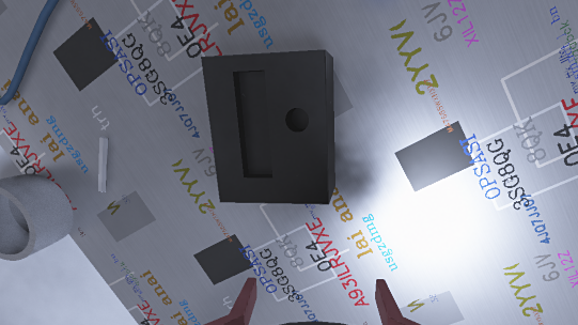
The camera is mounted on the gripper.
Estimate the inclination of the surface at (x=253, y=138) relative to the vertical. 90°
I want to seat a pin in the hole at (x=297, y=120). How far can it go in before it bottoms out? 0.5 inches
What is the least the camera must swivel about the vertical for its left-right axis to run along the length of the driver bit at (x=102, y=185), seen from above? 77°
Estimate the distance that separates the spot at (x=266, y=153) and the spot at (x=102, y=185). 5.2 inches
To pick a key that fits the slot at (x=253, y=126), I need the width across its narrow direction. 0.6 inches
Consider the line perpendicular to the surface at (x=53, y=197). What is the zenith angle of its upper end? 87°
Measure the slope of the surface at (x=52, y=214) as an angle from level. 88°
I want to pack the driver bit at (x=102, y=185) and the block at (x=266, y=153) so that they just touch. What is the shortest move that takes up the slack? 3.5 inches
